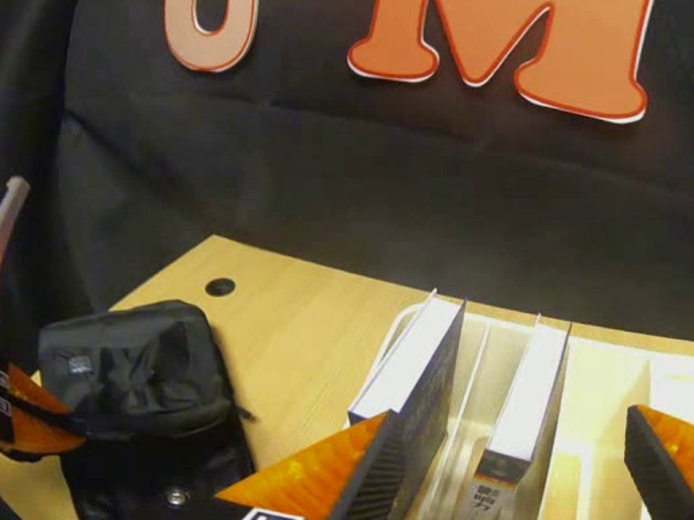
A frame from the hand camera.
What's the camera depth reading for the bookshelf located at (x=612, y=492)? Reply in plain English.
Its depth is about 29.1cm.
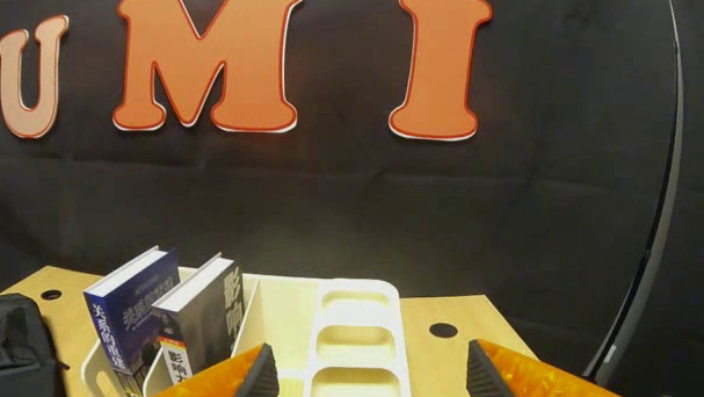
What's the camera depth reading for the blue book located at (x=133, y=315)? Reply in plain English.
Its depth is about 32.3cm.
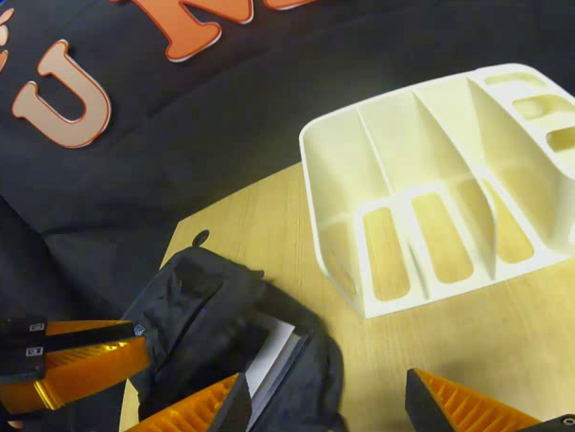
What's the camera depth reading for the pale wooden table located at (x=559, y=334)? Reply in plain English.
Its depth is about 18.4cm.
